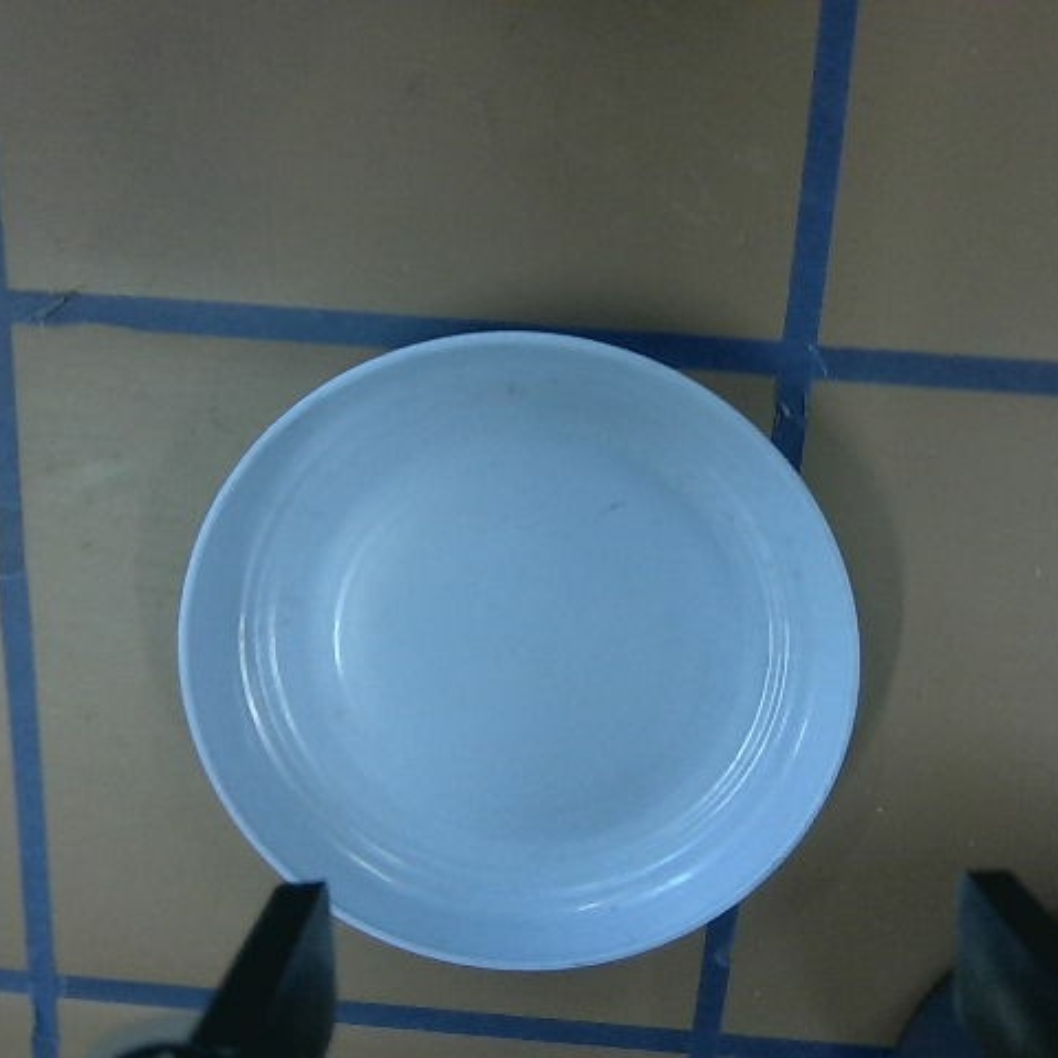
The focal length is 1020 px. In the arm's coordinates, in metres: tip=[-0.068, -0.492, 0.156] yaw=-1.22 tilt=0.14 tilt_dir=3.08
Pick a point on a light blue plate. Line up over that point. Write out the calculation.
Light blue plate: at (521, 618)
Going straight down, the gripper lands at: (630, 609)
Gap right in the picture ≈ -0.034 m
Gap up in the picture ≈ -0.003 m
Picture right, in the arm's axes = (cos(yaw), sin(yaw)) = (cos(-1.22), sin(-1.22)) = (0.344, -0.939)
Picture up, in the arm's axes = (-sin(yaw), cos(yaw)) = (0.939, 0.344)
Move = gap right × picture right + gap up × picture up = -0.034 × (0.344, -0.939) + (-0.003) × (0.939, 0.344) = (-0.015, 0.031) m
Target = tip + move = (-0.068, -0.492) + (-0.015, 0.031) = (-0.083, -0.461) m
Distance to move = √((-0.015)² + 0.031²) = 0.034 m
Lined up already (within 0.02 m)? 0.034 ≥ 0.02, so no
